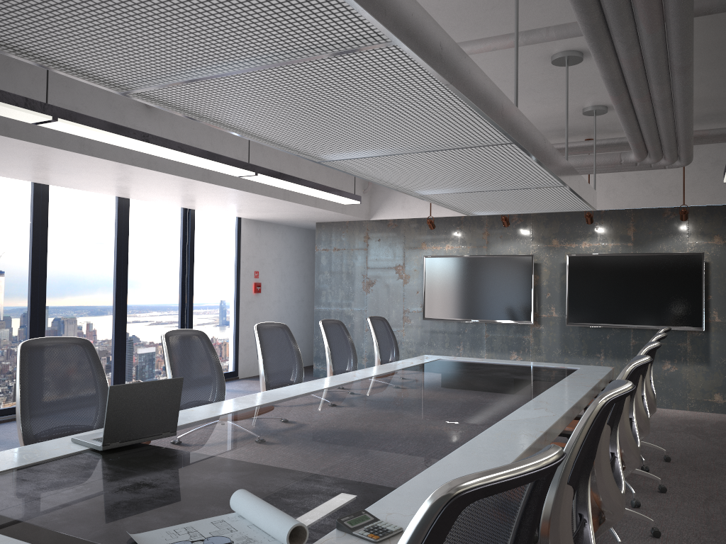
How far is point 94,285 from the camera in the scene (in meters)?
7.67

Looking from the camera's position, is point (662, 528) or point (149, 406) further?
point (662, 528)

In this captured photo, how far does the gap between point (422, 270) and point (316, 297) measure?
1.91 meters

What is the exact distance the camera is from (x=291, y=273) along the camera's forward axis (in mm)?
11255

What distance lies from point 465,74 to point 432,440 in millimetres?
1665

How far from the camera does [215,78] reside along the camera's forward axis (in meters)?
2.61

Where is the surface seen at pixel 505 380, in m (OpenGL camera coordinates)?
(1.12, -0.85, -4.96)

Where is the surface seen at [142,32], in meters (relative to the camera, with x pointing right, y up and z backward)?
(-0.75, 0.82, -2.15)

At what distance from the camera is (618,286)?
8.07m

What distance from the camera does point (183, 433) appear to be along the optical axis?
300 cm

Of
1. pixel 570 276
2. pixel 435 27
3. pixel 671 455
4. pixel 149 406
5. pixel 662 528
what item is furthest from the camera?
pixel 570 276

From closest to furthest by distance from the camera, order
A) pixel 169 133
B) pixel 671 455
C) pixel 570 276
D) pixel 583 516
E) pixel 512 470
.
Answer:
pixel 512 470
pixel 583 516
pixel 671 455
pixel 169 133
pixel 570 276

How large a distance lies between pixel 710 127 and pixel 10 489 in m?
7.61

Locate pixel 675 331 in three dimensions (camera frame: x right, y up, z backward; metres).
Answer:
(3.91, -0.74, -7.86)

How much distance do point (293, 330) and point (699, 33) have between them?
817 centimetres

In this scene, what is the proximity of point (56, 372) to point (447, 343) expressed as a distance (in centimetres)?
663

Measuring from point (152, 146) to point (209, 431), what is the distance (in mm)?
2363

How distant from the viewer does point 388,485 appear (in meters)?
2.24

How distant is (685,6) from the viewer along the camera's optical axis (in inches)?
117

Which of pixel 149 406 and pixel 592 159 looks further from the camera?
pixel 592 159

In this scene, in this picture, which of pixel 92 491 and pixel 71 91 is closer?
pixel 92 491

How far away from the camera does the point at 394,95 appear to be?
2.82m

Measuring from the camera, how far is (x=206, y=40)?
87.2 inches
